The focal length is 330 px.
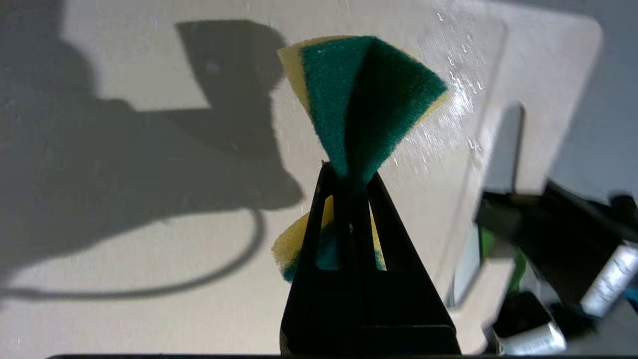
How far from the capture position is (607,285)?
171mm

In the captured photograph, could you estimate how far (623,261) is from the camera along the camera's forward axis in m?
0.165

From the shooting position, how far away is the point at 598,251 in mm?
173

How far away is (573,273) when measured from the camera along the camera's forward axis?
0.185 metres

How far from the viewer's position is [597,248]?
0.174 metres

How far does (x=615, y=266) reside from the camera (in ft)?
0.549
